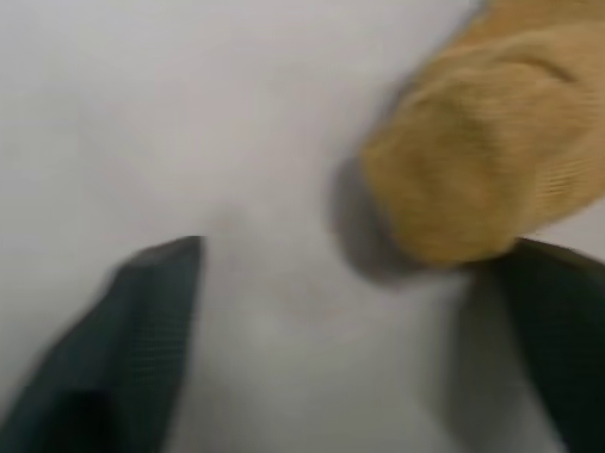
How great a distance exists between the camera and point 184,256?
0.313 feet

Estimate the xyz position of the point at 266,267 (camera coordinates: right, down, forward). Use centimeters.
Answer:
(-0.8, 0.9, 10.4)

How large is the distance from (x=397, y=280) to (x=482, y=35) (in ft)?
0.224

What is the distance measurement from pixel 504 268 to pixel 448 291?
1.2 centimetres

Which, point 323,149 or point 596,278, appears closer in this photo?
point 596,278

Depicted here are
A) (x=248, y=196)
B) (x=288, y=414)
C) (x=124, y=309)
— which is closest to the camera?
(x=124, y=309)

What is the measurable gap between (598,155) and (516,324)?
0.035 m

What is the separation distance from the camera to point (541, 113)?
0.254ft

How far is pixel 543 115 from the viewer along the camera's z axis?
0.078 m

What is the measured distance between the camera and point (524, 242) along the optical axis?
0.086 m

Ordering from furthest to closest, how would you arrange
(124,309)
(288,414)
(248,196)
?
(248,196)
(288,414)
(124,309)

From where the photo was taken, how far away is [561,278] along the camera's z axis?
0.243 ft

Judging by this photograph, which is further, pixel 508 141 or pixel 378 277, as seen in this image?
pixel 378 277

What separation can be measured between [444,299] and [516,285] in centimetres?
1.5

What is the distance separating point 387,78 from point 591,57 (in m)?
0.050

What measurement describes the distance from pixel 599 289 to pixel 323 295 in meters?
0.051

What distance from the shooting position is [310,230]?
10.7cm

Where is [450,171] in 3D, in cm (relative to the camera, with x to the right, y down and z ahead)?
(2.7, -1.0, 8.3)

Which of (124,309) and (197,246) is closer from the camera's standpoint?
(124,309)

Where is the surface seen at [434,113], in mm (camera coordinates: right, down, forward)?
(25, -21, 86)

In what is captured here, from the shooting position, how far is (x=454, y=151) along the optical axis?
3.24 inches

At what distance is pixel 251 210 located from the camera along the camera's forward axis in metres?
0.110

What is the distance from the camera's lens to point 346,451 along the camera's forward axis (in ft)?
0.287
